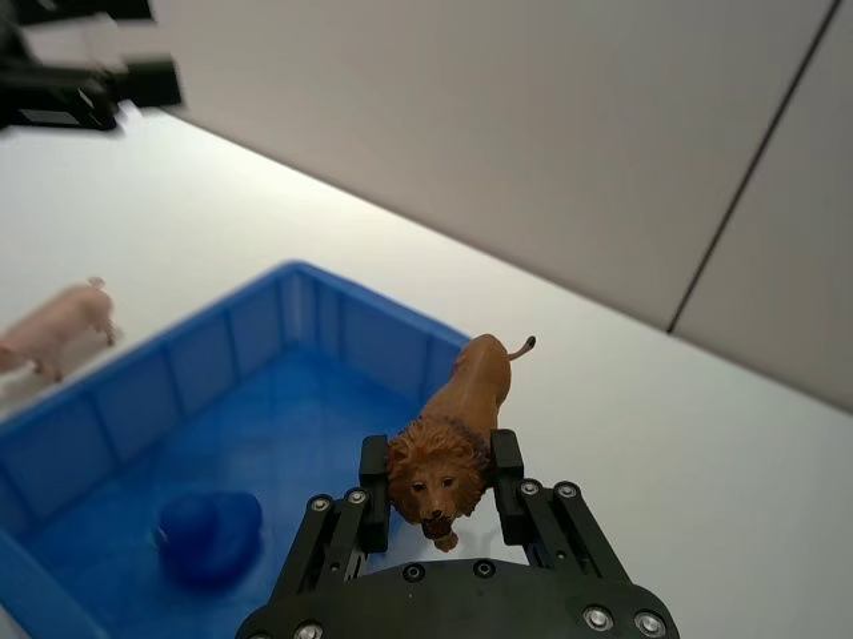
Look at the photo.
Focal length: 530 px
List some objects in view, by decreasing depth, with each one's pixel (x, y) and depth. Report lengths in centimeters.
1. blue plastic bin: [273, 390]; 38.0 cm
2. pink pig figurine: [41, 337]; 34.3 cm
3. blue toy: [201, 539]; 25.5 cm

